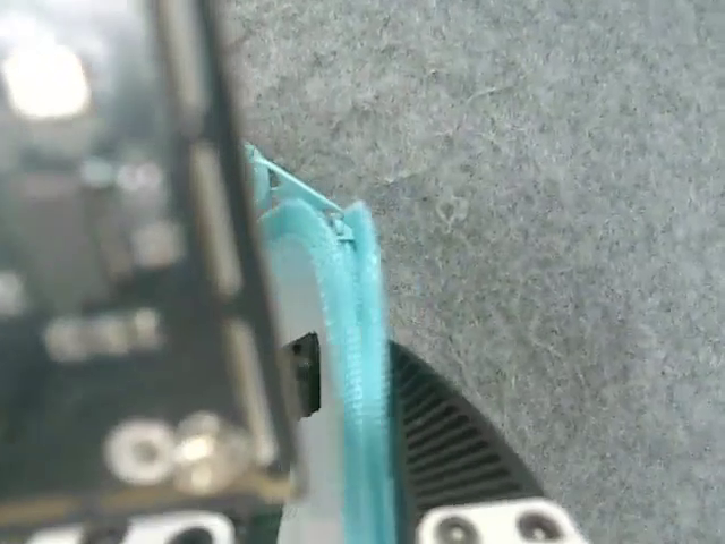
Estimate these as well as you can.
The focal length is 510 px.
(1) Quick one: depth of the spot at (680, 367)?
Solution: 0.255 m
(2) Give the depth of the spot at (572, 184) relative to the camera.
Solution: 0.242 m
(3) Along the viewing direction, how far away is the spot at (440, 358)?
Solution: 0.229 m
